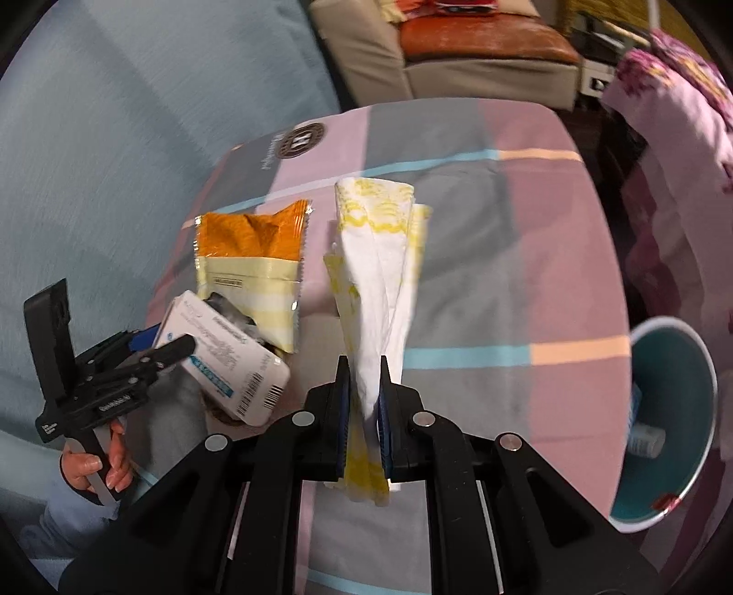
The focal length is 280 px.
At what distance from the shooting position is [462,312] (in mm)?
204

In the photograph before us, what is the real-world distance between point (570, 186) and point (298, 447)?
0.303m

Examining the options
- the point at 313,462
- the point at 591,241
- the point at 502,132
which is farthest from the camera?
the point at 502,132

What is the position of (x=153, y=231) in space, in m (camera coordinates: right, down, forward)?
(-0.375, -0.116, 0.398)

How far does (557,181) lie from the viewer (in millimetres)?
214

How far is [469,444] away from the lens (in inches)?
2.73

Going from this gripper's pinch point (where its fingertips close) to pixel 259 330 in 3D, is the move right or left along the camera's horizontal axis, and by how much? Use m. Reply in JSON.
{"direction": "left", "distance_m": 0.080}

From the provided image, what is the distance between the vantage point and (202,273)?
22.5 cm

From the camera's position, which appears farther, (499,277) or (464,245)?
(464,245)

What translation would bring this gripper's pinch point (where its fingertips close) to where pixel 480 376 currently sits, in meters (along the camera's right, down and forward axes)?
(0.083, 0.021, 0.052)

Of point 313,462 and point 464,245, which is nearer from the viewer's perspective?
point 313,462

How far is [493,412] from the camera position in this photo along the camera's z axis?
16.8cm

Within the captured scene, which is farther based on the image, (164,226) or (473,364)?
(164,226)

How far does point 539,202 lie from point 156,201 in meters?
0.571

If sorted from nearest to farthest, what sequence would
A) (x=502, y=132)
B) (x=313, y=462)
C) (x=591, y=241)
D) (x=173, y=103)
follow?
(x=313, y=462)
(x=591, y=241)
(x=502, y=132)
(x=173, y=103)

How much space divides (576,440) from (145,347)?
14.79 inches

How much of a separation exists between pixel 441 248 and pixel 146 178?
1.617 ft

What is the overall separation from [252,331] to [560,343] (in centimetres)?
23.6

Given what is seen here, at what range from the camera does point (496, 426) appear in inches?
6.43

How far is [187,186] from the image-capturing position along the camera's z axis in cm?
44.1

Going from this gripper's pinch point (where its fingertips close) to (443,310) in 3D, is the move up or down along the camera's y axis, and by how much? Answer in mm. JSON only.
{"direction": "up", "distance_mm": 25}

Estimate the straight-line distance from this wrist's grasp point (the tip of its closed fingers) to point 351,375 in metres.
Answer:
0.021

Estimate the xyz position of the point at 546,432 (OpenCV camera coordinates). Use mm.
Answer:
(128, 95, 148)

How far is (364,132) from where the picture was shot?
0.332 metres

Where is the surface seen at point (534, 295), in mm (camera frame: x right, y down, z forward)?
(133, 0, 188)

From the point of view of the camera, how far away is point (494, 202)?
22.9 cm

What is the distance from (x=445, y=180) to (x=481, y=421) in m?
0.220
